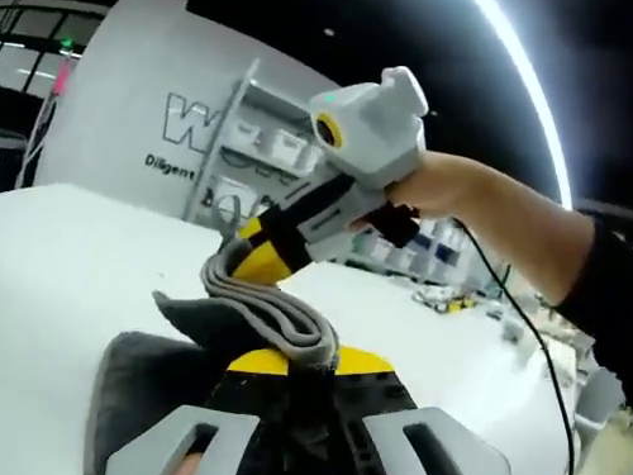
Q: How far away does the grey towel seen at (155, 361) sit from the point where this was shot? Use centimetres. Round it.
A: About 18 cm.
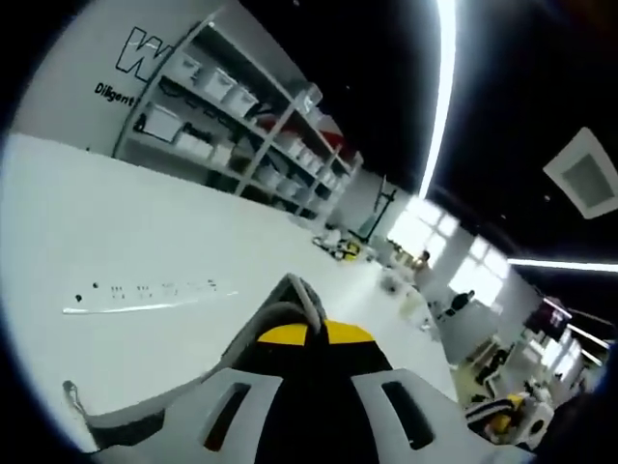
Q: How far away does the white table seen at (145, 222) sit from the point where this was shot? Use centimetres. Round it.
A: About 31 cm.
